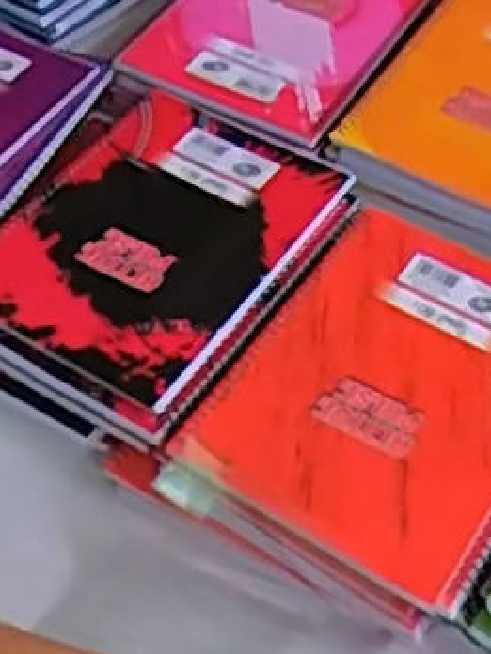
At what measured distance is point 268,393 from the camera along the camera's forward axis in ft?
1.861

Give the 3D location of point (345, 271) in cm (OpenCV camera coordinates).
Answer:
(5.5, -3.1, 62.0)

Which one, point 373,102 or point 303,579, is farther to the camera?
point 373,102

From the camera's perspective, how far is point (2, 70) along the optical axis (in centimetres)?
72.9

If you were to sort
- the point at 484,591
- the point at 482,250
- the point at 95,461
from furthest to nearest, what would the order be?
the point at 482,250
the point at 95,461
the point at 484,591

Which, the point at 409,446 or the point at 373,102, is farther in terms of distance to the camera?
the point at 373,102

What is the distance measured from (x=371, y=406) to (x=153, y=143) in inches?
8.95

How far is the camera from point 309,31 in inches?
29.78

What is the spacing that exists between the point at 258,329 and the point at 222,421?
0.065 metres

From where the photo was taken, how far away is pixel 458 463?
1.788ft

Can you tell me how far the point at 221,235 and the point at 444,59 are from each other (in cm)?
21.4

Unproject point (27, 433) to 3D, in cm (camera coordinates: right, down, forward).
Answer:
(-11.3, 5.5, 58.4)

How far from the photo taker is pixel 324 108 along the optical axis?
0.709 m

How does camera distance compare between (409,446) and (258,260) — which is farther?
(258,260)

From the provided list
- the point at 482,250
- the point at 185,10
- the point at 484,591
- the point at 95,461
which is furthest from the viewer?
the point at 185,10

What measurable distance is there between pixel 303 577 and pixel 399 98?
33.0 cm

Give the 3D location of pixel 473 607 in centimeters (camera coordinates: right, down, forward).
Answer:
(10.3, 12.6, 51.0)

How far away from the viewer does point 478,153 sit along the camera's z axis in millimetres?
685

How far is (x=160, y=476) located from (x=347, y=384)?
108 millimetres

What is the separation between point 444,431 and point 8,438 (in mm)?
223

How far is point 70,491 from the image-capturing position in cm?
56.3

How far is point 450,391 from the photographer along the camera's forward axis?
1.876ft

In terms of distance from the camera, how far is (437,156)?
68.5 cm
